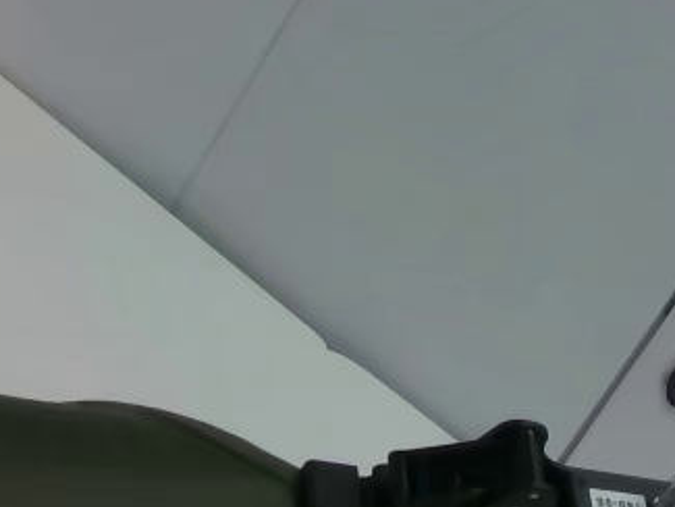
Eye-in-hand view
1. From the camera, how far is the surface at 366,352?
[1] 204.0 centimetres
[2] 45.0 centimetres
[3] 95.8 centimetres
3
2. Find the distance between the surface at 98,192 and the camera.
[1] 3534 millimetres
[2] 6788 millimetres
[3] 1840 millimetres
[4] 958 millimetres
4
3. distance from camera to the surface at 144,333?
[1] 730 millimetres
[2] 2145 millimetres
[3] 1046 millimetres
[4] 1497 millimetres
1
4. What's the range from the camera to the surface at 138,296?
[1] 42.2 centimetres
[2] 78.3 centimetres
2
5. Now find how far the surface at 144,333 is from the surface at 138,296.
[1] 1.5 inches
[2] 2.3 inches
2
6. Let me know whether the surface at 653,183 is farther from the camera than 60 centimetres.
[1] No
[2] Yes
2
